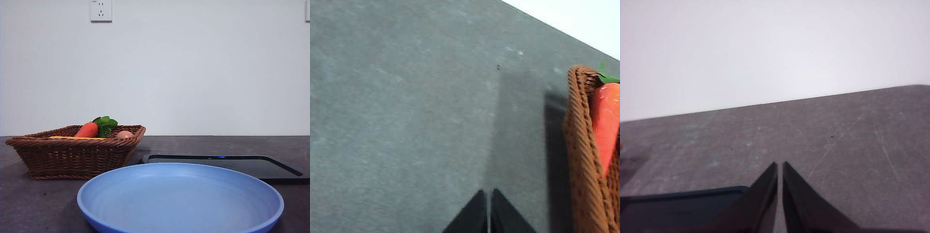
the carrot at (606,120) depth from viewpoint = 37 cm.
lens-to-brown wicker basket at (591,184) distance = 25 cm.
lens-to-point at (396,149) distance = 29 cm.
the point at (483,99) camera distance = 40 cm.
